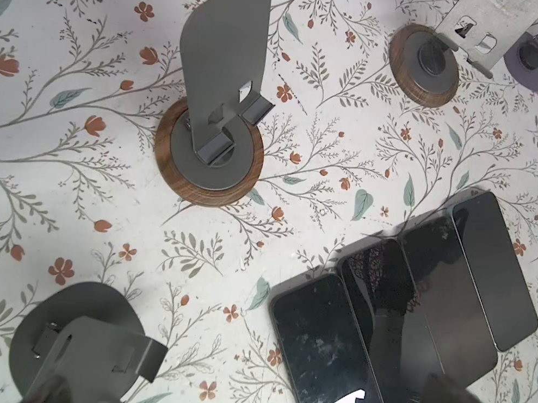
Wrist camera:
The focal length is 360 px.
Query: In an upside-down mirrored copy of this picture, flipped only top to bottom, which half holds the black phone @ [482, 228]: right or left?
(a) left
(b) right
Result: (b) right
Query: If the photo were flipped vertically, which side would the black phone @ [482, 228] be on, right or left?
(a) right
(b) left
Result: (a) right
